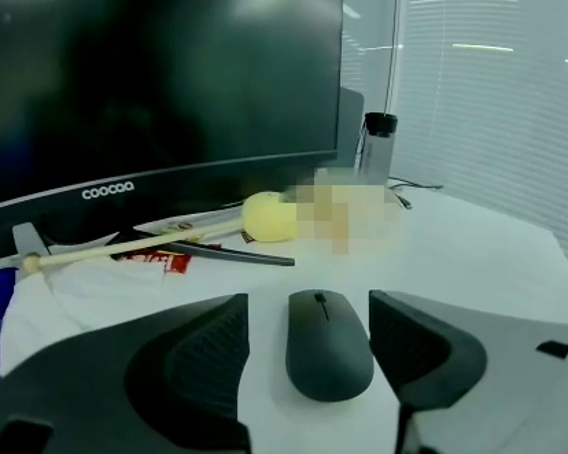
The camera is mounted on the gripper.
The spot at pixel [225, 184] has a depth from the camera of 343 millimeters.
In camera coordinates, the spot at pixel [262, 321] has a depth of 186 millimeters.
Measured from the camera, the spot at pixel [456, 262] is 250 millimeters away.
